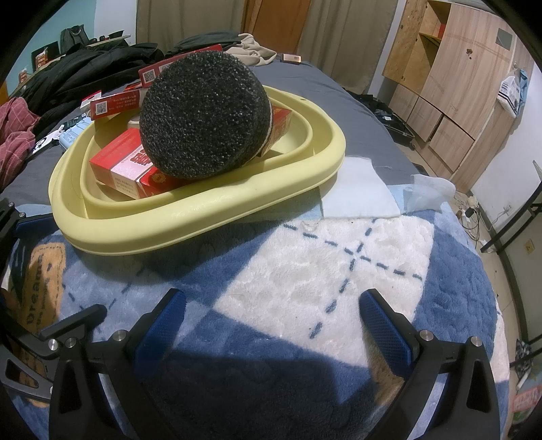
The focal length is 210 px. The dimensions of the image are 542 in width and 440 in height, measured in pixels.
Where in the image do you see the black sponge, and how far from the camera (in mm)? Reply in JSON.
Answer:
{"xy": [203, 115], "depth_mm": 78}

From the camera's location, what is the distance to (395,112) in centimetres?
150.7

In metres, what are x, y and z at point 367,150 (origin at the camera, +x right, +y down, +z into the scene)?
(0.106, -0.097, 0.220)

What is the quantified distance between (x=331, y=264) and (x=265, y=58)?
0.723 meters

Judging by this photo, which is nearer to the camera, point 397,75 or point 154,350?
point 154,350

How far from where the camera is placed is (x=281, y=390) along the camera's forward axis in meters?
0.086

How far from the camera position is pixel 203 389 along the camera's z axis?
0.080 metres

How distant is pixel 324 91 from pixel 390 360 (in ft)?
1.577

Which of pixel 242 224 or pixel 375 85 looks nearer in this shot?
pixel 242 224

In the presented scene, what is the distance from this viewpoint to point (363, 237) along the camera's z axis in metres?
0.144

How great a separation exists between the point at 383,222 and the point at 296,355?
4.71 inches

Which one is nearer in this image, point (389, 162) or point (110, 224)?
point (110, 224)

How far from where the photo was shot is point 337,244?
13.8 centimetres

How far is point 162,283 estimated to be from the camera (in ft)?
0.360

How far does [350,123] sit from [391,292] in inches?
10.00

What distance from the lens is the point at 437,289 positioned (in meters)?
0.123

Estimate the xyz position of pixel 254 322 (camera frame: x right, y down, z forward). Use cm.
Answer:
(-1.2, 4.9, 10.6)

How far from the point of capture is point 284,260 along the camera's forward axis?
12.8cm
